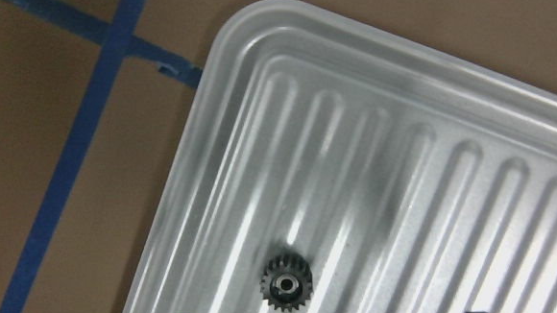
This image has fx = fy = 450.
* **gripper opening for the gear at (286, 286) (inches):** 0.8
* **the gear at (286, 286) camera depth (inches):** 7.2
